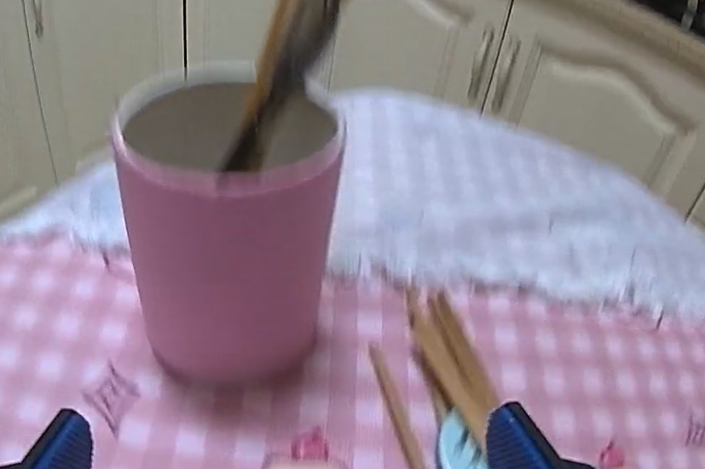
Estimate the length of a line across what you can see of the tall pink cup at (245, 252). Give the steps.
Actual size ≈ 13.1 cm
Opposite edges: (215, 68), (267, 378)
Size in pixels = √((267 - 215)² + (378 - 68)²) = 314 px
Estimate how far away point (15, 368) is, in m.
0.218
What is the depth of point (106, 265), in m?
0.268
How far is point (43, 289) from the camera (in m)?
0.253
